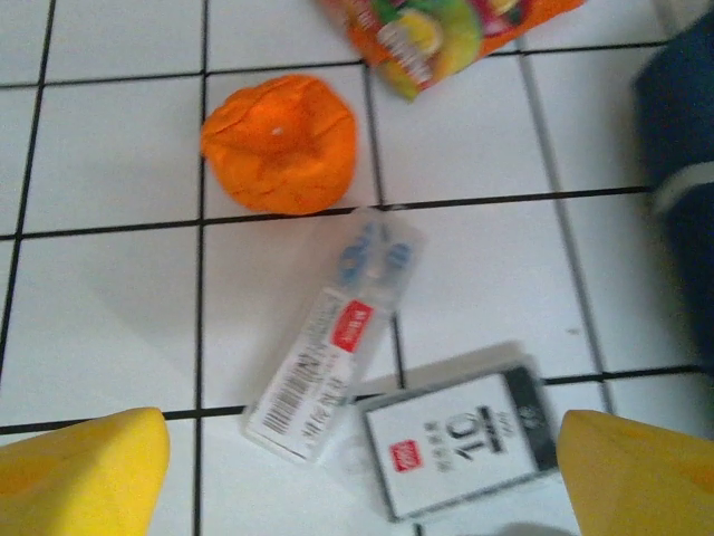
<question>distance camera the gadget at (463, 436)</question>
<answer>8.1 inches</answer>
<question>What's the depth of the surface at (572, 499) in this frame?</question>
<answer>3.4 inches</answer>
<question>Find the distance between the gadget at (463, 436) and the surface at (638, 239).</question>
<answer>5.7 inches</answer>
